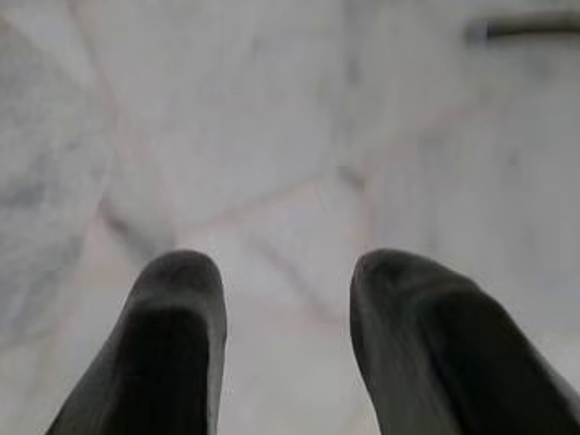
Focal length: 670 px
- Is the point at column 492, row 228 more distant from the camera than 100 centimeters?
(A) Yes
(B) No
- B
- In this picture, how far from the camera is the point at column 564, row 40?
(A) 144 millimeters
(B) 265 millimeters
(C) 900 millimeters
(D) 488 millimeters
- C
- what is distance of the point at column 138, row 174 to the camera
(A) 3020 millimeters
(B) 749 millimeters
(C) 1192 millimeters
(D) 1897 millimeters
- B
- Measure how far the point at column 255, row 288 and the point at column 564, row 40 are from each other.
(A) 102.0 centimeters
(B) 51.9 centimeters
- B
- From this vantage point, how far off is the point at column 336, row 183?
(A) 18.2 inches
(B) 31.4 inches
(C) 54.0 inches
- B
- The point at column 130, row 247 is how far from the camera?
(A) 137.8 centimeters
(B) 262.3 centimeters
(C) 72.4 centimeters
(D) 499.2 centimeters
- C
